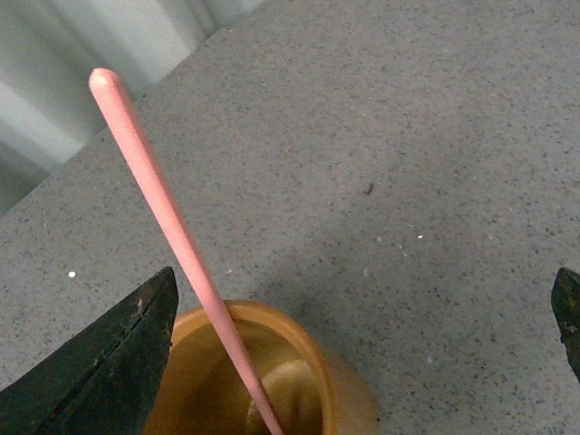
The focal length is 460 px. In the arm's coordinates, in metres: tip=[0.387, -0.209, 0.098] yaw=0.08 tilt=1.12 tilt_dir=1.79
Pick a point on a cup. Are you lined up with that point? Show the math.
Cup: at (323, 402)
Where the gripper would land if lowered vertically: (422, 398)
Gap right in the picture ~ -0.024 m
Gap up in the picture ~ -0.016 m
Picture right, in the arm's axes = (cos(yaw), sin(yaw)) = (cos(0.08), sin(0.08)) = (0.997, 0.080)
Picture up, in the arm's axes = (-sin(yaw), cos(yaw)) = (-0.080, 0.997)
Move = gap right * picture right + gap up * picture up = -0.024 * (0.997, 0.080) + (-0.016) * (-0.080, 0.997) = (-0.023, -0.018) m
Goal = tip + move = (0.387, -0.209) + (-0.023, -0.018) = (0.364, -0.227) m
Length of the move = sqrt((-0.023)**2 + (-0.018)**2) = 0.029 m
Lined up (within 0.02 m)? 0.029 >= 0.02, so no
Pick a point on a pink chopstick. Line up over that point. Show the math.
Pink chopstick: at (105, 84)
Where the gripper would land if lowered vertically: (422, 398)
Gap right in the picture ~ -0.063 m
Gap up in the picture ~ 0.052 m
Picture right, in the arm's axes = (cos(yaw), sin(yaw)) = (cos(0.08), sin(0.08)) = (0.997, 0.080)
Picture up, in the arm's axes = (-sin(yaw), cos(yaw)) = (-0.080, 0.997)
Move = gap right * picture right + gap up * picture up = -0.063 * (0.997, 0.080) + 0.052 * (-0.080, 0.997) = (-0.067, 0.047) m
Goal = tip + move = (0.387, -0.209) + (-0.067, 0.047) = (0.320, -0.162) m
Length of the move = sqrt((-0.067)**2 + 0.047**2) = 0.082 m
Lined up before the move (within 0.02 m)? 0.082 >= 0.02, so no
